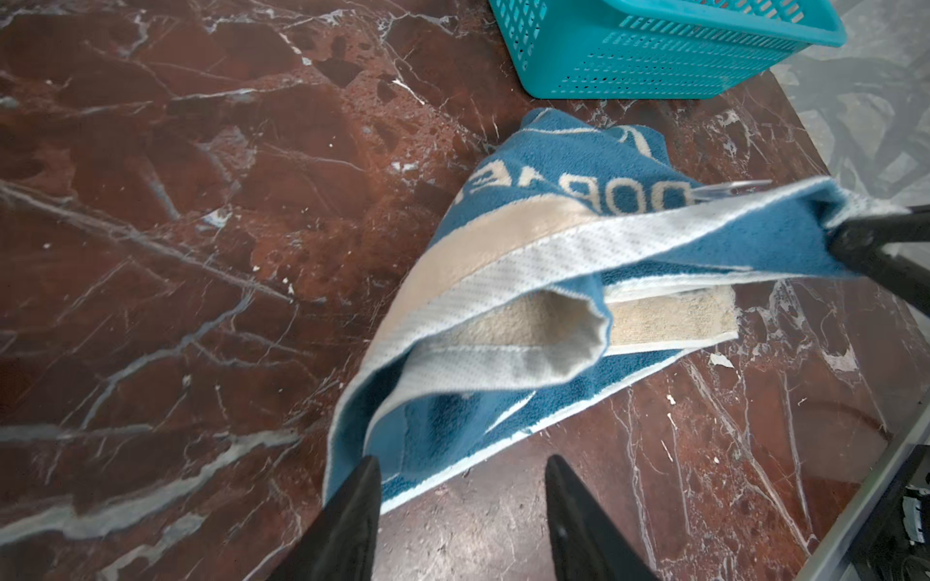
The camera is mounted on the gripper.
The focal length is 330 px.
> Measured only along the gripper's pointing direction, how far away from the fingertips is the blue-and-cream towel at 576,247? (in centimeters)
That'd be 5.3 cm.
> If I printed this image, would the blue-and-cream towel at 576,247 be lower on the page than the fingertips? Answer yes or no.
No.
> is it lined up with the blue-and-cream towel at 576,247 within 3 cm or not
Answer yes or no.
No.
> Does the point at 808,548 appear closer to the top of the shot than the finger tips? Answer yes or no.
No.
